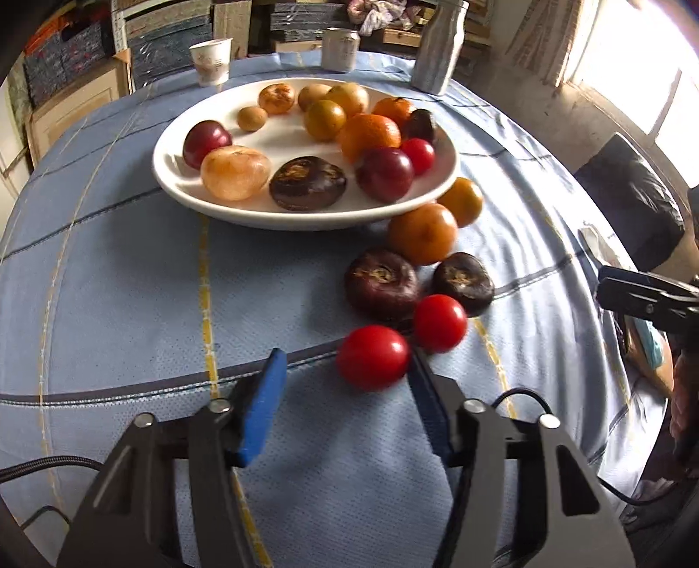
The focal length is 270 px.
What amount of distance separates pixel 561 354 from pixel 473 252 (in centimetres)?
10.7

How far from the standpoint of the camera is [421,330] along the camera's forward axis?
5.11 inches

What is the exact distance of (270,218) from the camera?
0.398 ft

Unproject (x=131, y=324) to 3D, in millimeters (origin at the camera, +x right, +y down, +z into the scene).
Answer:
(-129, 22, 123)

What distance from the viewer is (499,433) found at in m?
0.060

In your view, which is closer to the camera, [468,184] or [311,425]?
[311,425]

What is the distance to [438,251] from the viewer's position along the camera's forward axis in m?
0.146

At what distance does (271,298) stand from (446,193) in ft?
0.451

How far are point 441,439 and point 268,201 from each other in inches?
6.14

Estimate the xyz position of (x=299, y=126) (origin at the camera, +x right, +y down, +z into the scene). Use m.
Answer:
(-0.045, -0.160, 0.228)

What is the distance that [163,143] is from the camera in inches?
6.13

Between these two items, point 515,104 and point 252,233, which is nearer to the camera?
point 252,233

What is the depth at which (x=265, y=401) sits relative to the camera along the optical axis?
8.3 cm

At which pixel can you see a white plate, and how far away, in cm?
[305,218], 12.4 cm

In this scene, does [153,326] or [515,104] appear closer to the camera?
[153,326]

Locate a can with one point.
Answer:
(340,49)

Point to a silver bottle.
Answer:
[439, 44]

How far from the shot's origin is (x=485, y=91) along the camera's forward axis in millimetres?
1175

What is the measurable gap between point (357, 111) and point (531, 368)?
26.5 centimetres

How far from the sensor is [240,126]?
0.204 m

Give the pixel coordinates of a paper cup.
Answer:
(211,60)
